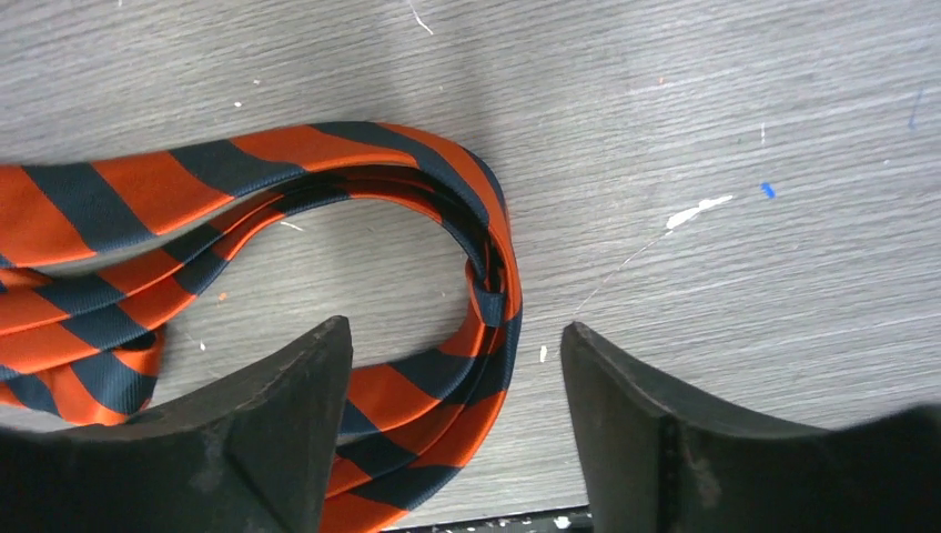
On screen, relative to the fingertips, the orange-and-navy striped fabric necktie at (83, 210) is higher.
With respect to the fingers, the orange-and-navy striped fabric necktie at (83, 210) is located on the left.
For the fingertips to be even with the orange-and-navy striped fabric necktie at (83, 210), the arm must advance 0.05 metres.
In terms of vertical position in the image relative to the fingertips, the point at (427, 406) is further down.
